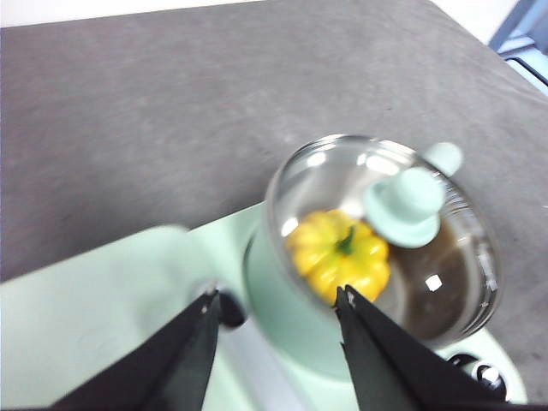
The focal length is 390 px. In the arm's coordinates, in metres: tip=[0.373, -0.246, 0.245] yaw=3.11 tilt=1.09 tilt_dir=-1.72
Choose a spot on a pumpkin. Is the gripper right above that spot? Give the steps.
Pumpkin: pixel (338, 252)
Where the gripper would land: (241, 373)
Gap right in the picture ≈ 0.063 m
Gap up in the picture ≈ 0.085 m
Picture right, in the arm's axes = (cos(yaw), sin(yaw)) = (cos(3.11), sin(3.11)) = (-1.000, 0.032)
Picture up, in the arm's axes = (-sin(yaw), cos(yaw)) = (-0.032, -1.000)
Move = gap right × picture right + gap up × picture up = 0.063 × (-1.000, 0.032) + 0.085 × (-0.032, -1.000) = (-0.066, -0.083) m
New position = tip + move = (0.373, -0.246) + (-0.066, -0.083) = (0.307, -0.329) m
Distance to move = √((-0.066)² + (-0.083)²) = 0.106 m
Lined up (within 0.02 m)? 0.106 ≥ 0.02, so no
